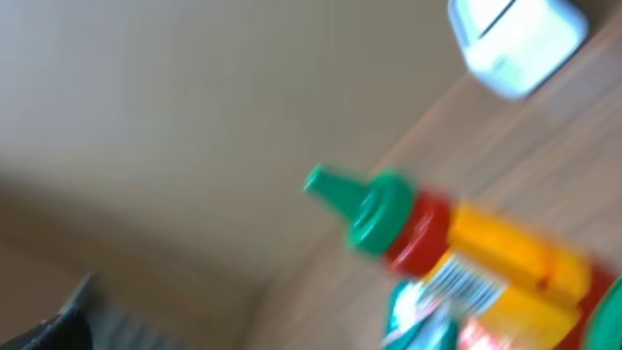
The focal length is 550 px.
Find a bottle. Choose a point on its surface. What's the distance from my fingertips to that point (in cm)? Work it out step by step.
Where the fingertips would meet: pixel (353, 341), depth ≈ 9.5 cm
Bottle: pixel (501, 271), depth ≈ 24.0 cm
Forward = object depth − fingertip depth = 24.0 − 9.5 = 14.5 cm
Right of the fingertips ≈ 6.4 cm
Down from the fingertips ≈ 2.3 cm
Total distance = √(forward² + right² + down²) = √(14.5² + 6.4² + 2.3²) = 16.0 cm
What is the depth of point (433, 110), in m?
0.72
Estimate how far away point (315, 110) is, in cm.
78.0
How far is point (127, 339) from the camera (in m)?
0.58
